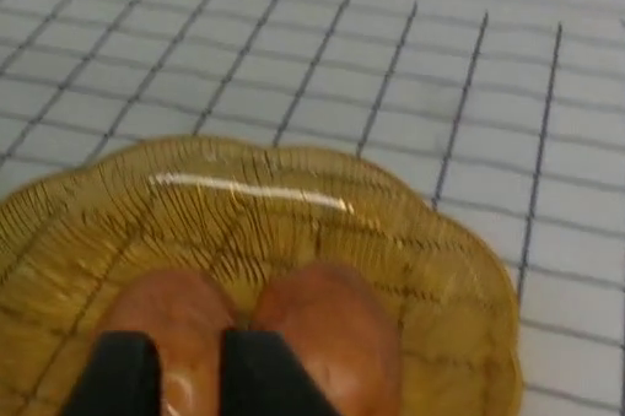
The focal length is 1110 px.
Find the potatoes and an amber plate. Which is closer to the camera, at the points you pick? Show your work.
Potatoes: pixel (337, 339), depth ≈ 41.7 cm
Amber plate: pixel (251, 192), depth ≈ 55.4 cm
Comparison: 41.7 < 55.4
Answer: potatoes
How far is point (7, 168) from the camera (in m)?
0.626
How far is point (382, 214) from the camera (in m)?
0.531
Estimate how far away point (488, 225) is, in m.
0.576
